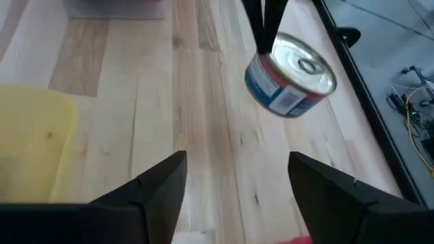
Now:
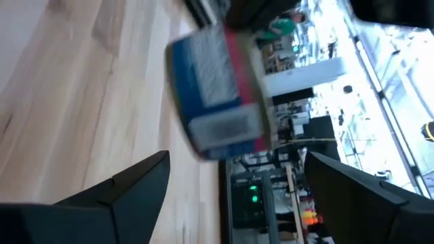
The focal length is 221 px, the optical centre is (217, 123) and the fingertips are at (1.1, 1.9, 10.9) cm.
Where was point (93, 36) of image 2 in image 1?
[200, 47]
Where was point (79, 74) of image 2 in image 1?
[202, 73]
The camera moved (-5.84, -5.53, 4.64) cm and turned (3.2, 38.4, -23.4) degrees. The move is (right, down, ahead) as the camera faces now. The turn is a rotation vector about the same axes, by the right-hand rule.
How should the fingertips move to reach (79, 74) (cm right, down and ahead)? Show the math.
In image 1: (202, 73)
Lens distortion: small
With the camera's turn undone = (202, 73) rotated by (-3.2, -38.4, 23.4) degrees = (53, 35)
Parallax in y = 35 - 74 = -39 px
Pixels from centre = 35 - 123 = -88 px
Depth = (focal length * move down - pixels from centre * move ahead) / parallax = (221 * (-5.53) - (-88) * 4.64) / (-39) = (-1222.13 - (-408.32)) / (-39) = -813.81 / (-39) = 20.9 cm
Right of the camera = (x - centre x) * depth / focal length = (79 - 217) * 20.9 / 221 = -13.1 cm
Down from the camera = (y - centre y) * depth / focal length = (74 - 123) * 20.9 / 221 = -4.6 cm
Offset = (right, down, depth) - fingertips = (-13.1, -4.6, 20.9) - (1.1, 1.9, 10.9) = (-14.2, -6.5, 10.0) cm
Between the fingers? no
